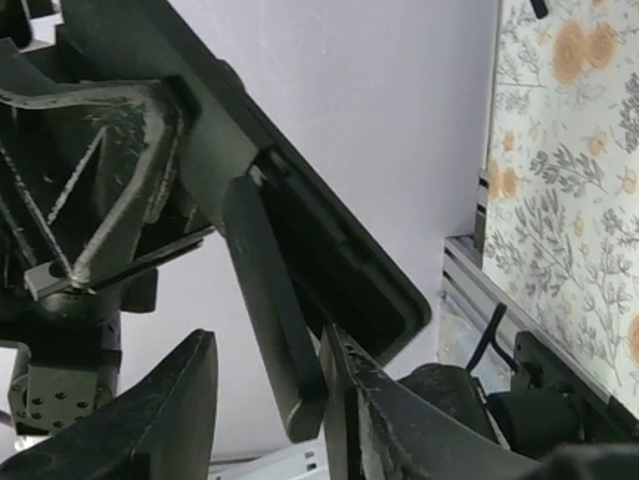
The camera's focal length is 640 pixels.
Estimate depth: the surface at column 121, row 55.
A. 287 mm
B. 182 mm
=> B. 182 mm
How far are the surface at column 610, row 104 and the surface at column 121, row 55 from each other?
A. 254 mm
B. 372 mm
=> B. 372 mm
How big is the depth gap between the surface at column 610, row 104 and the surface at column 62, row 136?
A. 238 mm
B. 146 mm
C. 388 mm
=> A. 238 mm
